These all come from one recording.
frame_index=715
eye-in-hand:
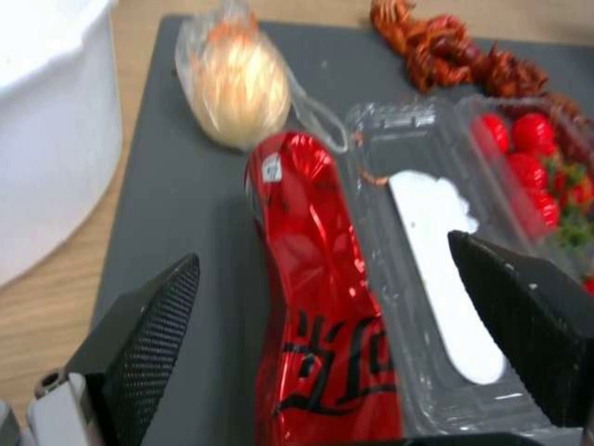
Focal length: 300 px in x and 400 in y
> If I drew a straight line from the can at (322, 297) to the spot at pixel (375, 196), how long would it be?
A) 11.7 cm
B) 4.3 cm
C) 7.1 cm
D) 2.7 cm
A)
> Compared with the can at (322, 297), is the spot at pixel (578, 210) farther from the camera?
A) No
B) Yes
B)
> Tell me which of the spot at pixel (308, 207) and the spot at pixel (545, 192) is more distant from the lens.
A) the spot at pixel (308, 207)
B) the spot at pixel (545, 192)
B)
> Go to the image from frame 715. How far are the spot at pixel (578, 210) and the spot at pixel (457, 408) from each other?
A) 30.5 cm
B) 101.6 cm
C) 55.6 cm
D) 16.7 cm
D)
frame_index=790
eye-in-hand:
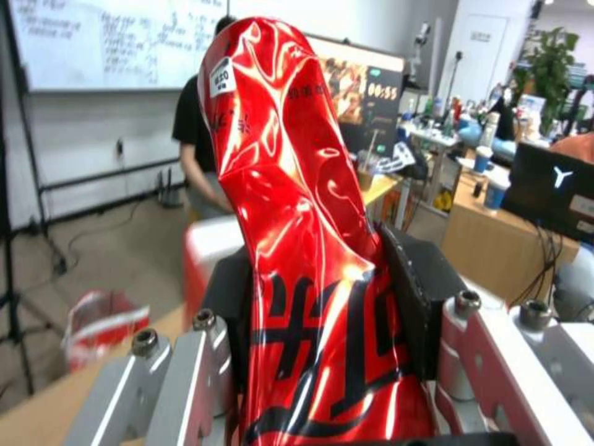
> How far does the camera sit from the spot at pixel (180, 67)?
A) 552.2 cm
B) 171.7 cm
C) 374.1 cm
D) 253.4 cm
D)
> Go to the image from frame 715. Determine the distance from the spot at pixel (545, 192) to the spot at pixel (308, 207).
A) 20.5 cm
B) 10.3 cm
A)
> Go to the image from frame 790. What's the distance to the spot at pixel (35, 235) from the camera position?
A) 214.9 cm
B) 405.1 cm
A)
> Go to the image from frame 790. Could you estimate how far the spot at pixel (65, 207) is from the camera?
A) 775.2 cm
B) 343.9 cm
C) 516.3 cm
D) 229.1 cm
D)
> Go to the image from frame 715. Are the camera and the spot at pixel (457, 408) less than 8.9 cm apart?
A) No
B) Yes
A)
